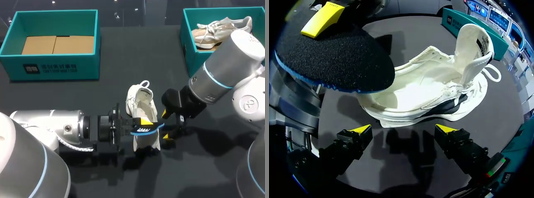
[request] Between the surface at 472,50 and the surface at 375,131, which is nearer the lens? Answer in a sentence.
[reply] Between the surface at 472,50 and the surface at 375,131, the nearer to the camera turns out to be the surface at 472,50.
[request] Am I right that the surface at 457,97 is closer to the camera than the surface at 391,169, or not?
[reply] Yes.
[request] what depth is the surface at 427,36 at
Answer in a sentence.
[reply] The surface at 427,36 lies at roughly 0.330m from the camera.
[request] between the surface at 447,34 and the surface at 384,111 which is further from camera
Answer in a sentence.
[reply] Between the surface at 384,111 and the surface at 447,34, the one that lies farther from the camera is the surface at 447,34.
